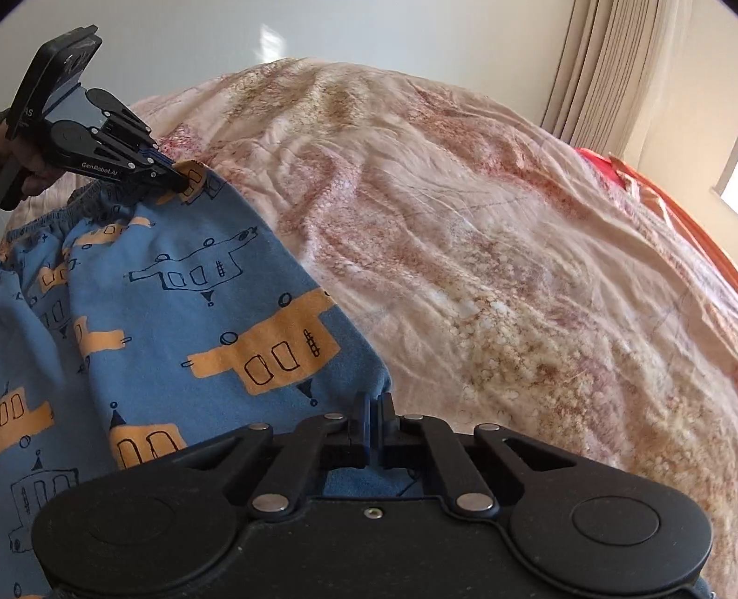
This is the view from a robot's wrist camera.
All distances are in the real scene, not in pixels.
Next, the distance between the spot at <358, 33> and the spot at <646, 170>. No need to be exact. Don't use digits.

One hundred ninety-two centimetres

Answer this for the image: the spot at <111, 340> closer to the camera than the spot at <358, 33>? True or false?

True

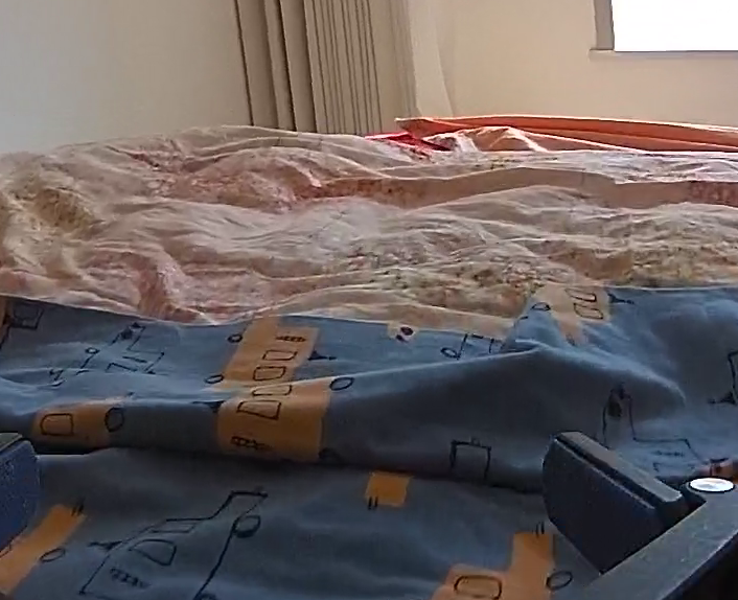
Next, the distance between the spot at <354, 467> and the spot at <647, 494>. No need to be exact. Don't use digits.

Twenty-one centimetres

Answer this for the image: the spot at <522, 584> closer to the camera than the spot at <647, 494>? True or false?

False

